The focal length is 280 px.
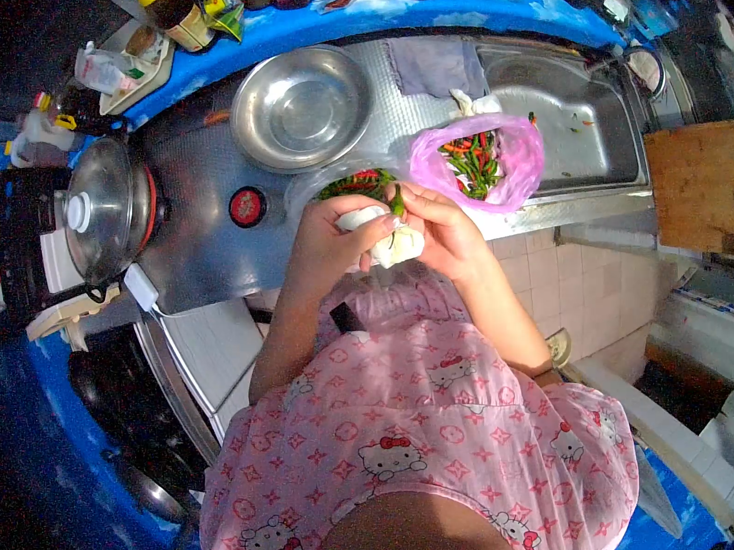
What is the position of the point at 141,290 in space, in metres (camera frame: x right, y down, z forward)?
(-0.614, 0.035, 0.586)

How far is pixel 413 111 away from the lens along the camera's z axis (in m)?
0.51

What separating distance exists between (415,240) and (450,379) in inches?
5.51

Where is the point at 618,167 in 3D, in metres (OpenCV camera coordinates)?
(0.818, -0.367, 0.601)

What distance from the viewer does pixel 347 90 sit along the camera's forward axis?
496 mm

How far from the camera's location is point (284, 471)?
18.7cm

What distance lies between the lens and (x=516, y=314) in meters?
0.30

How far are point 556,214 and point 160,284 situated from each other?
1.00m

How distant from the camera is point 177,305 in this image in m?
0.62

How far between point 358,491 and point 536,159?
62.3 centimetres

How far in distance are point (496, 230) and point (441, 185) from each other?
0.606 ft

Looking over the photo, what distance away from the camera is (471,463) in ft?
0.57

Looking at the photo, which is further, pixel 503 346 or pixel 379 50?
pixel 379 50

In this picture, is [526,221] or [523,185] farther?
[526,221]

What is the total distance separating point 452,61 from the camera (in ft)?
1.54

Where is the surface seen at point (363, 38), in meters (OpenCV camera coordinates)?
(-0.018, -0.513, 0.454)

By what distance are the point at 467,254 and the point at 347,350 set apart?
0.540ft

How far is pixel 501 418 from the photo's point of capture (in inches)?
8.12

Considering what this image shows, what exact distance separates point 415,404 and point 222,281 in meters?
0.55

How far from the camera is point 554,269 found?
138.5cm

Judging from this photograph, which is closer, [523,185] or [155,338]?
[523,185]

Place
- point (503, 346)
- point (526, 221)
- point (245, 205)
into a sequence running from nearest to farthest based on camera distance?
point (503, 346)
point (245, 205)
point (526, 221)

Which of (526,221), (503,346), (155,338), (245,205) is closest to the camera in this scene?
(503,346)
